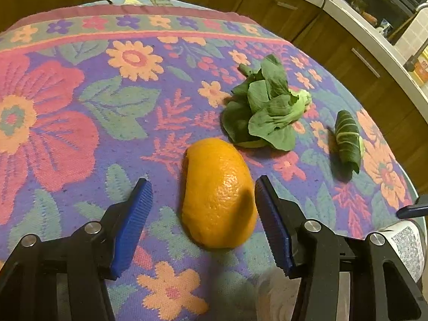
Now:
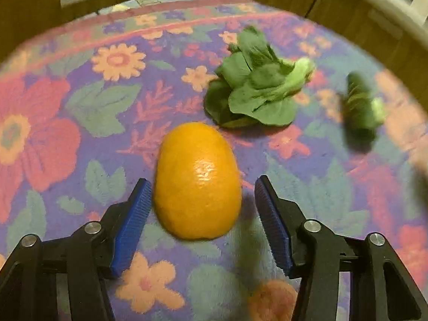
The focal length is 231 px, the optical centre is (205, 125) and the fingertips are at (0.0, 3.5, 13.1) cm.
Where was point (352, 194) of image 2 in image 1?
[336, 216]
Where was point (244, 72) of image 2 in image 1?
[265, 99]
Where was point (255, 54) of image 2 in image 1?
[275, 83]
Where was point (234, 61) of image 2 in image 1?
[259, 88]
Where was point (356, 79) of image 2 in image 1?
[347, 117]
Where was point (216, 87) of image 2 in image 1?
[234, 107]
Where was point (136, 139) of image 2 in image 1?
[158, 146]
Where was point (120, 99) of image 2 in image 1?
[140, 102]
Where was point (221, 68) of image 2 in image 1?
[245, 92]
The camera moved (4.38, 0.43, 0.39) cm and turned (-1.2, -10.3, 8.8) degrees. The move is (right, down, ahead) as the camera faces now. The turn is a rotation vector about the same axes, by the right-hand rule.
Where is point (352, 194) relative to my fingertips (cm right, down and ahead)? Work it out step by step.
Same point in image 1: (336, 216)
Lens distortion: too large to triangulate
Depth ≈ 14.0 cm
Right of the camera ≈ 10.9 cm
Down from the camera ≈ 5.1 cm
Offset = (right, down, depth) - fingertips = (10.9, 5.1, 14.0) - (0.0, 3.5, 13.1) = (10.9, 1.6, 0.9) cm
Would the fingertips close on that exact spot? no
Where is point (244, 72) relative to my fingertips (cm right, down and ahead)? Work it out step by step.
Same point in image 1: (265, 99)
Lens distortion: small
Without the rotation = (265, 99) rotated by (1.2, 10.3, -8.8) degrees = (307, 79)
Parallax in x = 307 - 244 = 63 px
Pixels from centre = 307 - 205 = 102 px
Depth = (focal length * move right - pixels from centre * move ahead) / parallax = (231 * 4.38 - 102 * 0.39) / 63 = (1011.78 - 39.78) / 63 = 972 / 63 = 15.4 cm
Right of the camera = (x - centre x) * depth / focal length = (244 - 205) * 15.4 / 231 = 2.6 cm
Down from the camera = (y - centre y) * depth / focal length = (72 - 125) * 15.4 / 231 = -3.5 cm
Offset = (right, down, depth) - fingertips = (2.6, -3.5, 15.4) - (0.0, 3.5, 13.1) = (2.6, -7.0, 2.3) cm
Would the fingertips close on that exact spot? no
